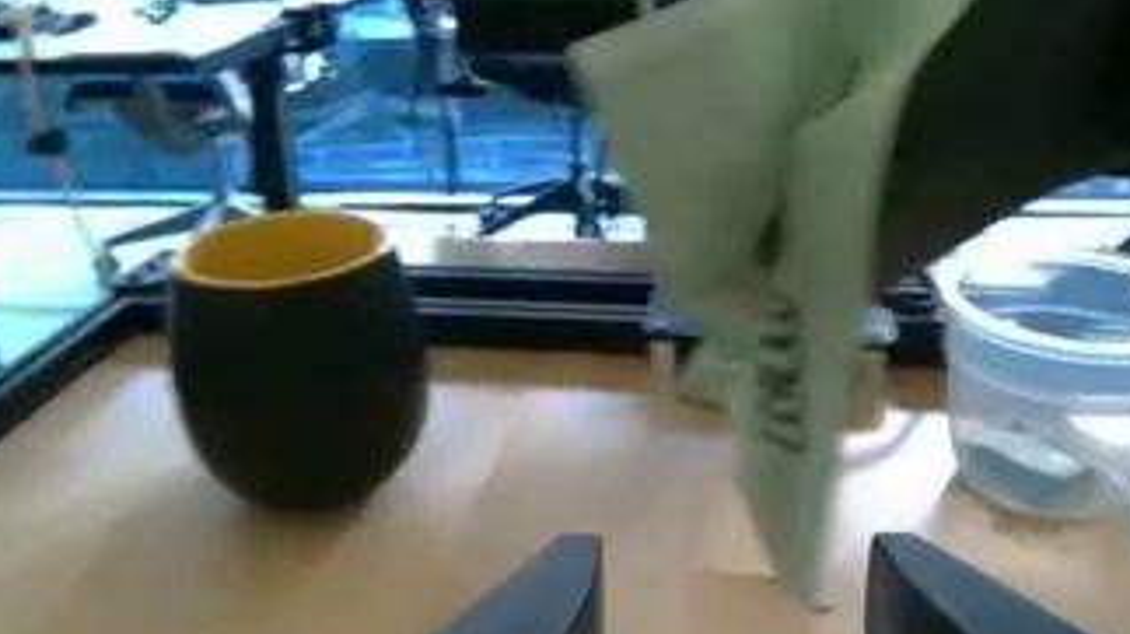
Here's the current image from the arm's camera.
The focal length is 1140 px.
<question>A guess about which side of the cup the pale green-and-white packet at 743,85 is on turned out incorrect. Which side was guessed, left or right?</question>
<answer>left</answer>
<question>With left and right reversed by mistake, which of the pale green-and-white packet at 743,85 or the cup would be picked as 'the one on the right'?</question>
<answer>the cup</answer>
